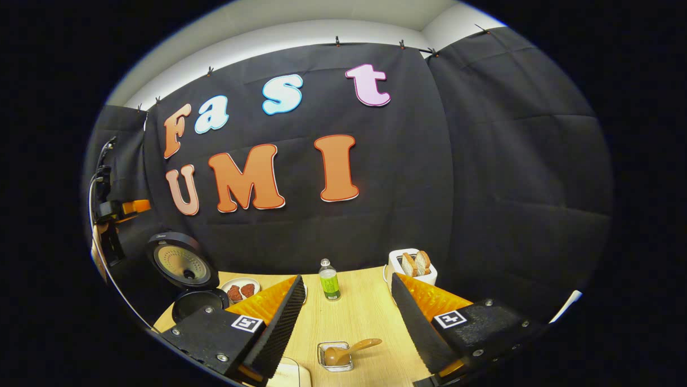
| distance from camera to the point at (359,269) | 83 centimeters |
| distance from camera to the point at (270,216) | 76 centimeters |
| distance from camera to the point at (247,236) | 77 centimeters |
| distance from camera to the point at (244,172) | 71 centimeters |
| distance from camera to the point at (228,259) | 80 centimeters |
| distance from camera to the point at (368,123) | 72 centimeters |
